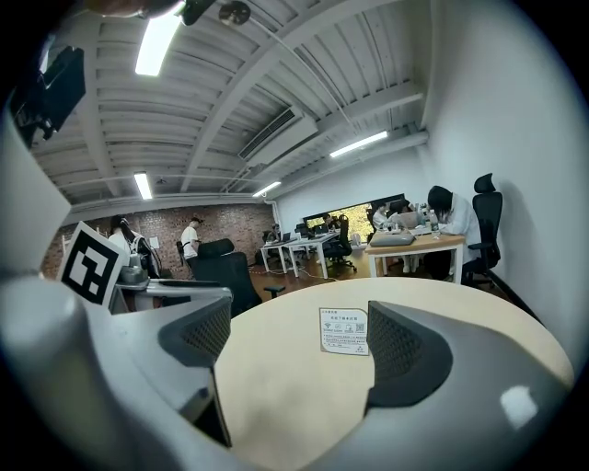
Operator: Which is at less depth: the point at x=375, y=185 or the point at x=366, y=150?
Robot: point at x=366, y=150
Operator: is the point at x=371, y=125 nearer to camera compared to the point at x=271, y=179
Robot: yes
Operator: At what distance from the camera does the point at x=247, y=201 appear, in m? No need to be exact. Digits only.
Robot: 4.8
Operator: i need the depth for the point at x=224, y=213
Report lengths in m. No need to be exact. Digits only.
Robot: 4.3
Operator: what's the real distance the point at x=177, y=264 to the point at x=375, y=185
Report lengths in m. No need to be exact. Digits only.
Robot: 5.7
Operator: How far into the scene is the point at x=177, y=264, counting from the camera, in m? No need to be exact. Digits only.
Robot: 3.0
